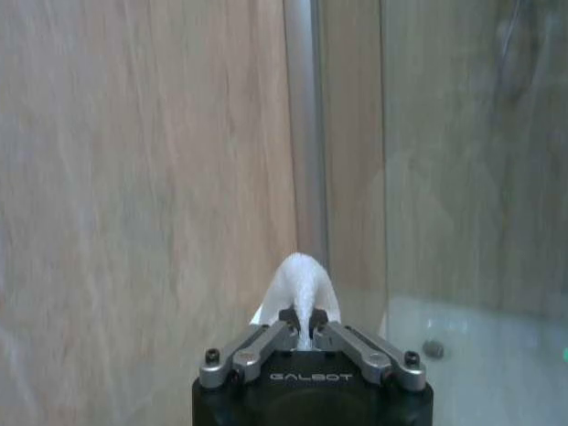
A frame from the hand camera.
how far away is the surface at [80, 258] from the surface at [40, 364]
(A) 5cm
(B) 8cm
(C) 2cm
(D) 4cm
(A)
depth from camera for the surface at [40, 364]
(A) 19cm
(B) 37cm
(A)
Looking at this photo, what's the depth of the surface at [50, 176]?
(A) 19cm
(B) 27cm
(A)
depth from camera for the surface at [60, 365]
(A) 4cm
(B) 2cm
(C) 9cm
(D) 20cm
(D)
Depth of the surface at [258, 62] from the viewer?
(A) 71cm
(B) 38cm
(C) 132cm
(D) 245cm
(B)
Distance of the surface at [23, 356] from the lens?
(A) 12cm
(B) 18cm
(B)
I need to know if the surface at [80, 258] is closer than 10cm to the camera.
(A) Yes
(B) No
(B)
